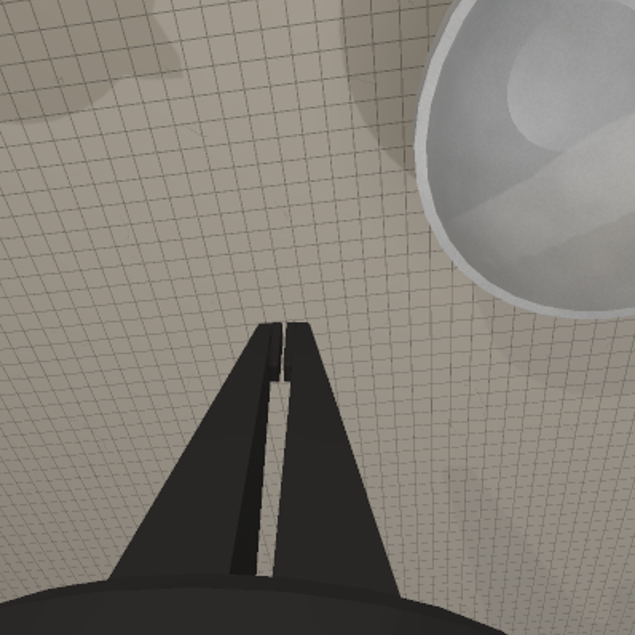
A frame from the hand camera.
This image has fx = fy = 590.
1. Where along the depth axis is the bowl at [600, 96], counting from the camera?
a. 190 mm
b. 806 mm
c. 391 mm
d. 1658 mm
a
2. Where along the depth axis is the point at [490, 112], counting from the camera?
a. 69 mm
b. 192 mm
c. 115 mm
b
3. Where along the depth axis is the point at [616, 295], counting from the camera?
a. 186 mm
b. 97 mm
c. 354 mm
a
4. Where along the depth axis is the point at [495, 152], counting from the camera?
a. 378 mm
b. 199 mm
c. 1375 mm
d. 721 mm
b
